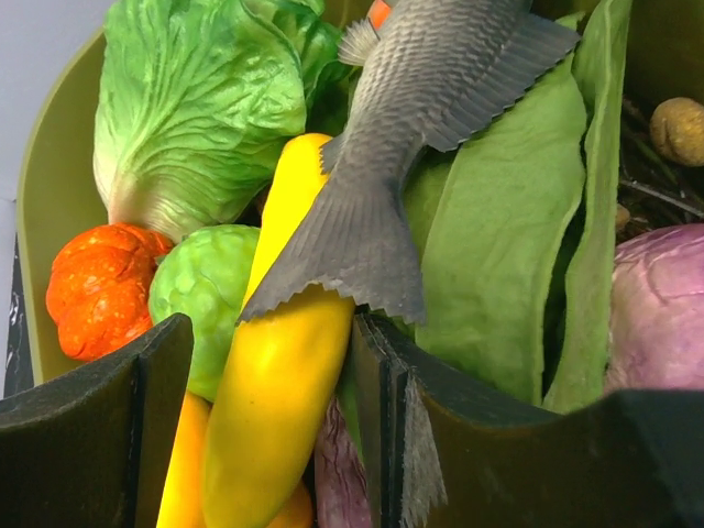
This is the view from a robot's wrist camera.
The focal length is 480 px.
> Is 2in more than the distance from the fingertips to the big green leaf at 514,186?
no
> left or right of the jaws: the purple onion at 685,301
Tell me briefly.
Right, no doubt.
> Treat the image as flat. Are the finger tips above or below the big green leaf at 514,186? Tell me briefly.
The finger tips appear below the big green leaf at 514,186 in the image.
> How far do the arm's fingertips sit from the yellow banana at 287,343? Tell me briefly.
I estimate 1in.
